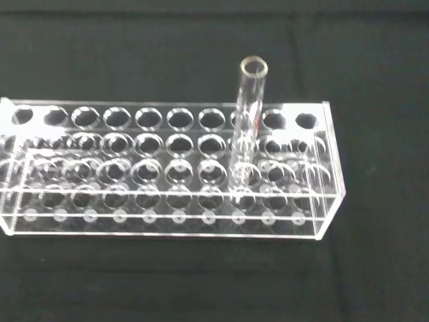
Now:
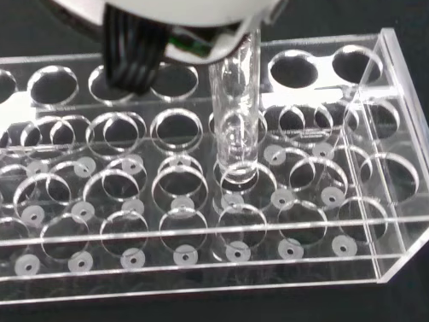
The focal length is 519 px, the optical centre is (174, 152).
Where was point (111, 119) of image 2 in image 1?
[176, 137]
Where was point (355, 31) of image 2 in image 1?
[321, 94]
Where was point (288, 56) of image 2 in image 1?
[273, 113]
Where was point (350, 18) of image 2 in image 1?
[319, 85]
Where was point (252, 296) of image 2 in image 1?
[245, 241]
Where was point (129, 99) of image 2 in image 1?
[187, 127]
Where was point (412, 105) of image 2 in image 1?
[332, 143]
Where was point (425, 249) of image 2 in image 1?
[344, 224]
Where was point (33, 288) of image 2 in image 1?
[123, 228]
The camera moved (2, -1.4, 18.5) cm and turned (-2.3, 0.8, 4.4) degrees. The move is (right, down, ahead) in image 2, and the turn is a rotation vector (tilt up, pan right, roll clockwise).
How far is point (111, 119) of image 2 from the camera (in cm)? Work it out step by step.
Match in image 1: (176, 137)
Lens distortion: small
With the camera's turn undone = (176, 137) rotated by (2.3, -0.8, -4.4) degrees = (167, 116)
Shift in x = 167 − 111 = 56 px
Pixels from centre = 167 − 174 = -7 px
Depth = (focal length × move right − pixels from centre × move ahead) / shift = (519 × 2 − (-7) × 18.5) / 56 = (1038 − (-129.5)) / 56 = 1167.5 / 56 = 20.8 cm
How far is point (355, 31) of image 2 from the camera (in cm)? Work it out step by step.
Match in image 1: (321, 94)
Lens distortion: small
With the camera's turn undone = (321, 94) rotated by (2.3, -0.8, -4.4) degrees = (308, 62)
Shift in x = 308 − 355 = -47 px
Pixels from centre = 308 − 174 = 134 px
Depth = (focal length × move right − pixels from centre × move ahead) / shift = (519 × 2 − 134 × 18.5) / (-47) = (1038 − 2479) / (-47) = -1441 / (-47) = 30.7 cm
